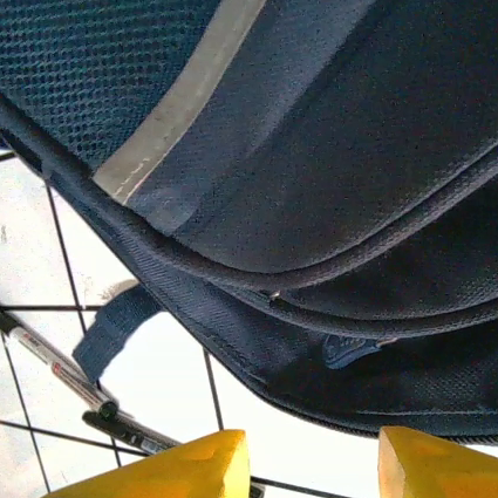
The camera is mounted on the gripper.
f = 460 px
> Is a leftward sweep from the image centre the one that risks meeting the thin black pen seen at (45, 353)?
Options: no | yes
yes
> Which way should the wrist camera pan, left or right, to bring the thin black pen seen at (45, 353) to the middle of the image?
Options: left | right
left
